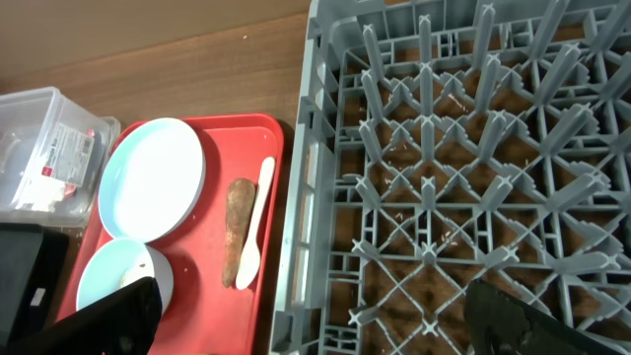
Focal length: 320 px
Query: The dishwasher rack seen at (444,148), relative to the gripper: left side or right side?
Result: right
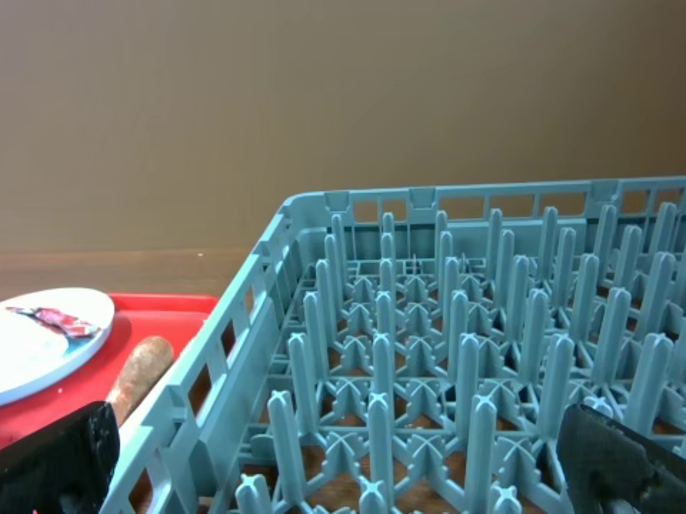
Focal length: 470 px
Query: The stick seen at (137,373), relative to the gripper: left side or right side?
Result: left
